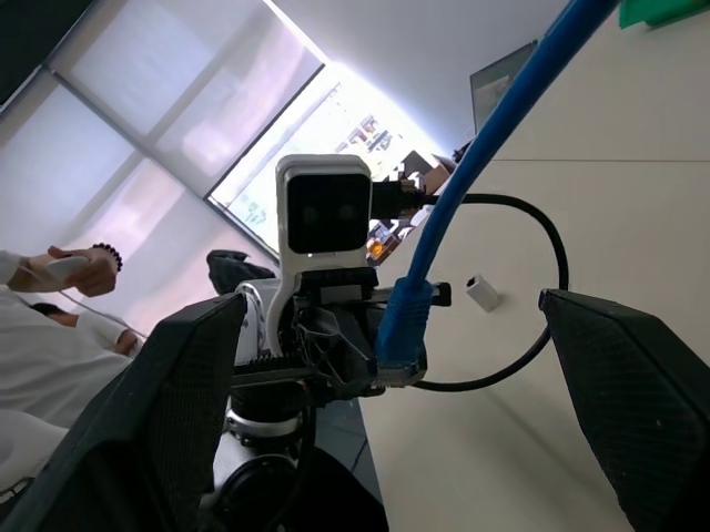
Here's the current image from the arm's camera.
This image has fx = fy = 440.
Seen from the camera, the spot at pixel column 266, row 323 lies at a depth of 23 centimeters.
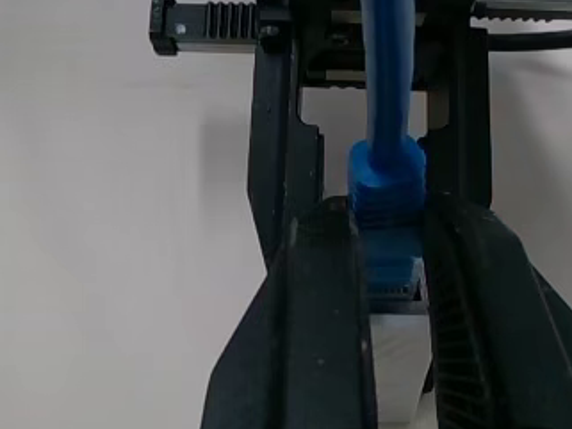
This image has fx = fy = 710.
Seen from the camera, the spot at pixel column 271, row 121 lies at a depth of 13 centimeters.
